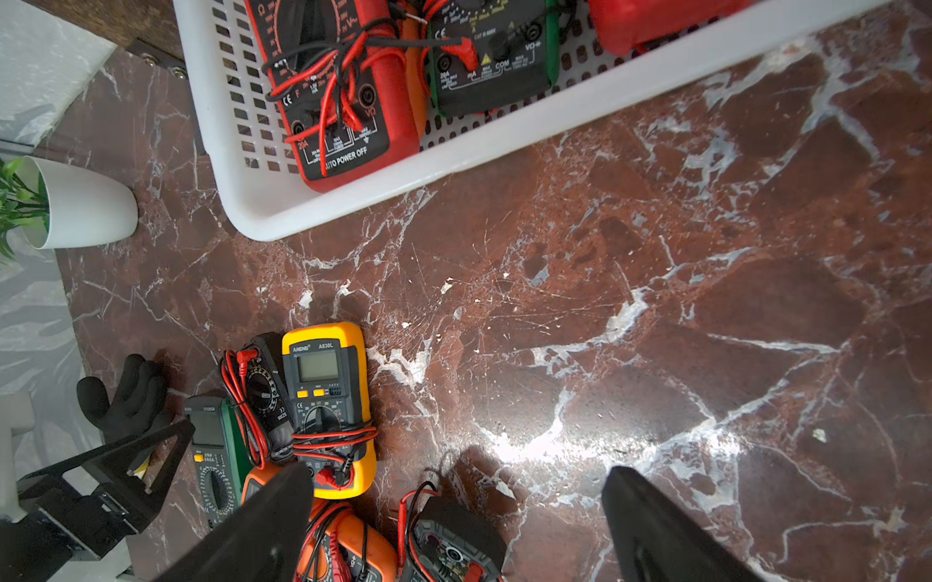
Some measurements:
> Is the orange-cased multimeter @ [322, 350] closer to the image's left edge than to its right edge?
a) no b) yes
b
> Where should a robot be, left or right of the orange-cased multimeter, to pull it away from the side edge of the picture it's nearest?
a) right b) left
a
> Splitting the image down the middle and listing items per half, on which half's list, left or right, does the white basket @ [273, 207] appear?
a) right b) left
b
